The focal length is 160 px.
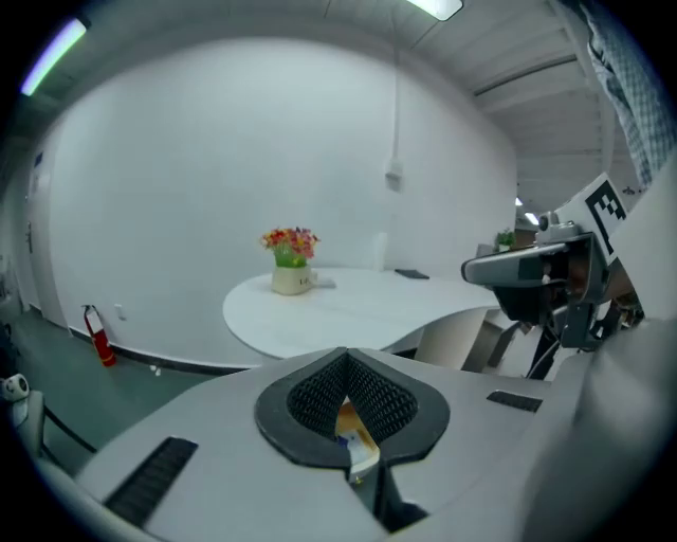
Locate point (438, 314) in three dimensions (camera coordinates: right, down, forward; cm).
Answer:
(27.3, 12.7, 40.8)

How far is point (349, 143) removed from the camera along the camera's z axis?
69.9 cm

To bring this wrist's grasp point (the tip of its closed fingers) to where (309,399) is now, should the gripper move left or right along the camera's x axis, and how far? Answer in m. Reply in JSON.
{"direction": "left", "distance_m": 0.023}

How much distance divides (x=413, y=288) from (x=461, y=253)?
846 mm

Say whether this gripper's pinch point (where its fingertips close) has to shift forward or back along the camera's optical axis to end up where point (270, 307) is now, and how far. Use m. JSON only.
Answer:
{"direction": "forward", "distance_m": 0.249}

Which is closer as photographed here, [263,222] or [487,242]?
[263,222]

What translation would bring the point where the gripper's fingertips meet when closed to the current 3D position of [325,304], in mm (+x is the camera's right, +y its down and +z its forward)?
(-53, 37, 306)

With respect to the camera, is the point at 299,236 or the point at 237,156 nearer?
the point at 299,236

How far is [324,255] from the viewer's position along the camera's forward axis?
2.649ft

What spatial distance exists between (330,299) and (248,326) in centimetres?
23.3

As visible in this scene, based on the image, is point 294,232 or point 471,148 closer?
point 294,232

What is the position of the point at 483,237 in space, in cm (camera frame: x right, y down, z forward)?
(129.7, -29.9, 117.6)

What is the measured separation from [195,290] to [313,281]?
666 millimetres

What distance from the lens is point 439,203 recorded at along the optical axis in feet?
3.08

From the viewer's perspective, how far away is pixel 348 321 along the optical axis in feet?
1.14

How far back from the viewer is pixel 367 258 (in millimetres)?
880

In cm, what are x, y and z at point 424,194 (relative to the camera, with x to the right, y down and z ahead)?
(51.7, -47.8, 89.0)

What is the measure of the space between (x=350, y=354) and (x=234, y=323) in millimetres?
283

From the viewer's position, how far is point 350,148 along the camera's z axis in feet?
2.33

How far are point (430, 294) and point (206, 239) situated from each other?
1.01 metres

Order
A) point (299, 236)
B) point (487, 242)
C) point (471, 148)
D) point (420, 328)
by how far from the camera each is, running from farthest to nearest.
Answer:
point (487, 242) → point (471, 148) → point (299, 236) → point (420, 328)

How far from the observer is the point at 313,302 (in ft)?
1.38

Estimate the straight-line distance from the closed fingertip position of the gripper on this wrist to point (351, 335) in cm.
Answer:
20.2

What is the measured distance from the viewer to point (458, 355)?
0.66 meters

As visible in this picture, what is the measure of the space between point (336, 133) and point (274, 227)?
570mm

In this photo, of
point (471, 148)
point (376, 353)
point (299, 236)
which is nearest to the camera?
point (376, 353)

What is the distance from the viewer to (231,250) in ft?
2.20
